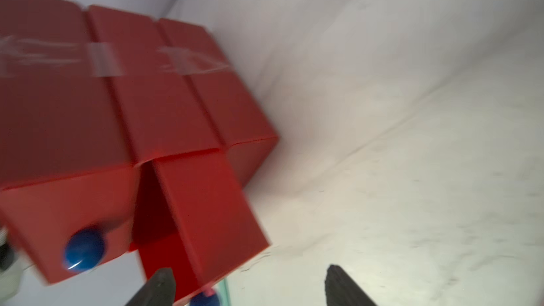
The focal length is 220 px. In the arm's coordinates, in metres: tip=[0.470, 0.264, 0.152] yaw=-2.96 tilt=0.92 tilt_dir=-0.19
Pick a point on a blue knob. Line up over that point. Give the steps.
Blue knob: at (86, 245)
Spot straight below the gripper: (378, 200)
Gap right in the image: about -0.143 m
Gap up in the image: about -0.034 m
Image right, in the arm's axes = (cos(yaw), sin(yaw)) = (cos(-2.96), sin(-2.96)) = (-0.984, -0.181)
Image up, in the arm's axes = (-sin(yaw), cos(yaw)) = (0.181, -0.984)
Move = gap right * image right + gap up * image up = -0.143 * (-0.984, -0.181) + (-0.034) * (0.181, -0.984) = (0.135, 0.059) m
Goal = tip + move = (0.470, 0.264) + (0.135, 0.059) = (0.605, 0.323) m
Distance to move = sqrt(0.135^2 + 0.059^2) = 0.147 m
Lined up before the move (within 0.02 m)? 0.147 >= 0.02, so no
